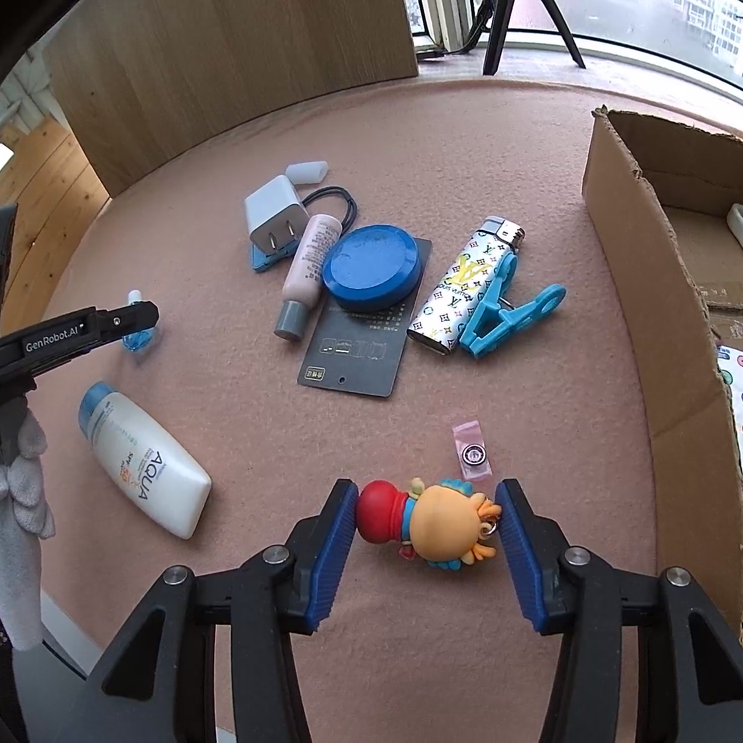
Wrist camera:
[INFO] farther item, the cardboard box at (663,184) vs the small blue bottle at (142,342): the small blue bottle
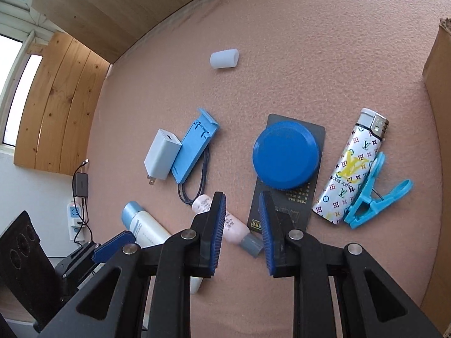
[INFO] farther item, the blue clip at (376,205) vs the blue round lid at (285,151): the blue round lid
